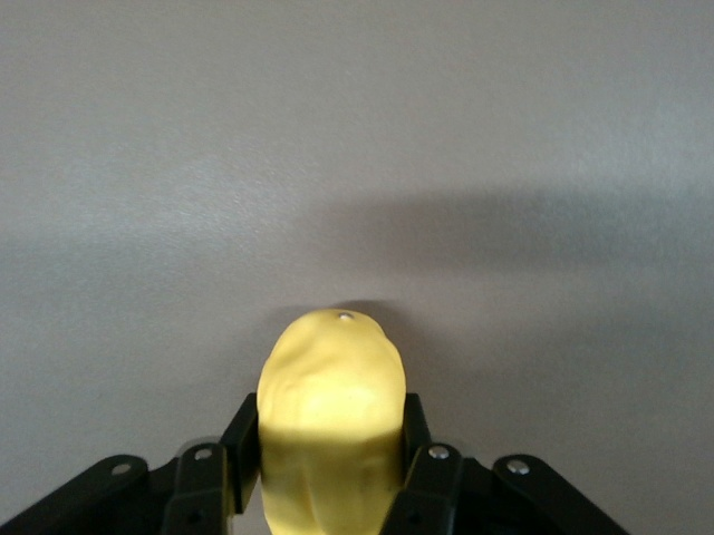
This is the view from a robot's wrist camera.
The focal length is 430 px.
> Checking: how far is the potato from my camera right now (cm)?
13.5
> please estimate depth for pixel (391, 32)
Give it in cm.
16.2
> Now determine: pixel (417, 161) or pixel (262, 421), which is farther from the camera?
pixel (417, 161)
